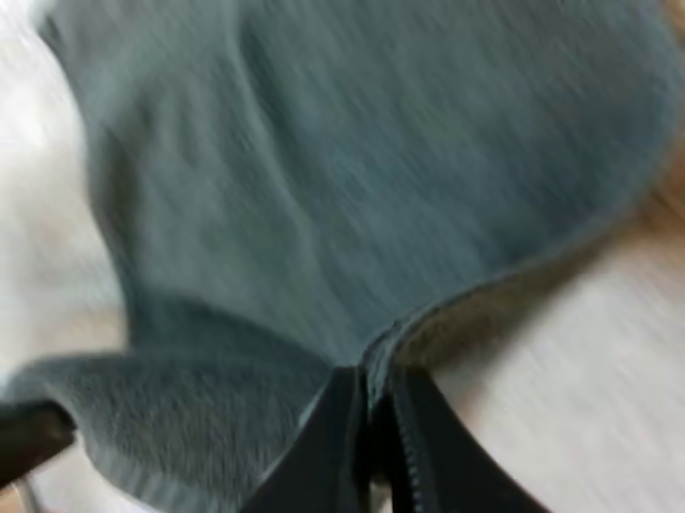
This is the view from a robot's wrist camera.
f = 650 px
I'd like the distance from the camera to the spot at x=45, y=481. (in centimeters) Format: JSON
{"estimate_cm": 52.6}
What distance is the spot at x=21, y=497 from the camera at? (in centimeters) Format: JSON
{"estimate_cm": 56.9}
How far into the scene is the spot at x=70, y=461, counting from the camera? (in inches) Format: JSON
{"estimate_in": 19.0}
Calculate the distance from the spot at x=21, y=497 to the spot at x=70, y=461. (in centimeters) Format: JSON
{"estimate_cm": 13.0}
